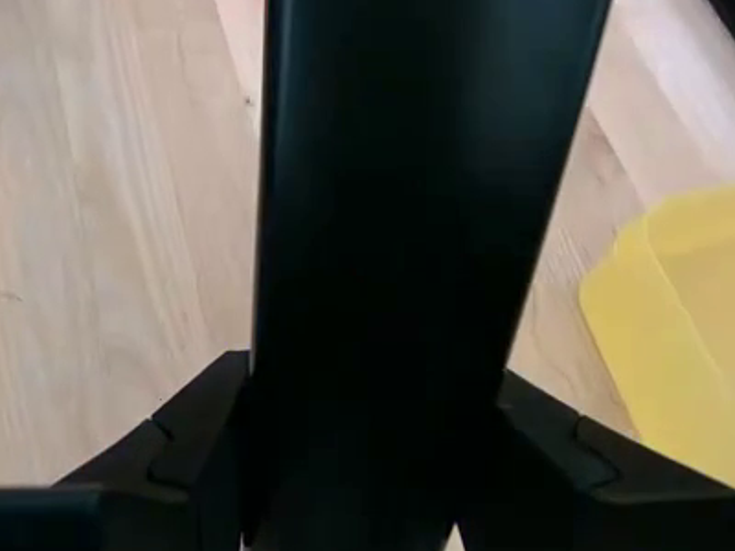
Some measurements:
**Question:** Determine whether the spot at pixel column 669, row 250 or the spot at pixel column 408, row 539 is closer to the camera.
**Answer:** spot at pixel column 408, row 539

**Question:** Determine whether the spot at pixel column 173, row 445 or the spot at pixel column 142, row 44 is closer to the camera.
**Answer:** spot at pixel column 173, row 445

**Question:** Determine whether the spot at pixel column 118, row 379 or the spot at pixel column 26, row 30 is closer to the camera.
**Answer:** spot at pixel column 118, row 379

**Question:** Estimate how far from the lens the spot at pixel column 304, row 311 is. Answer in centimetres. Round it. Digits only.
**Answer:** 7

